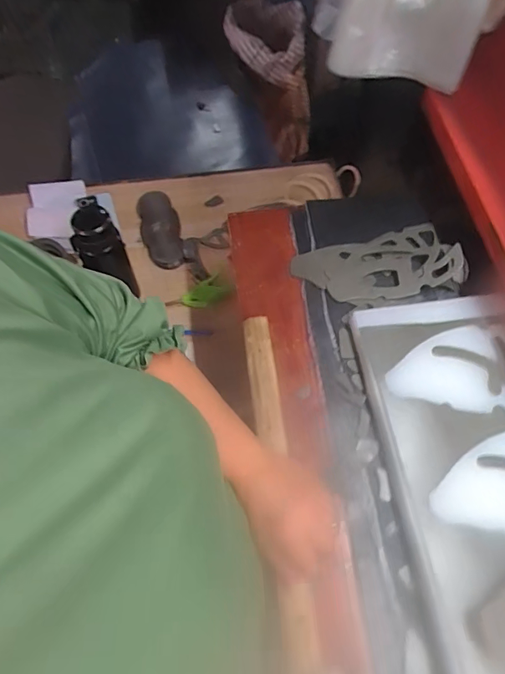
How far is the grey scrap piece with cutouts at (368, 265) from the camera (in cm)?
62.2
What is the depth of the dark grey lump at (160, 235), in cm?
99.5
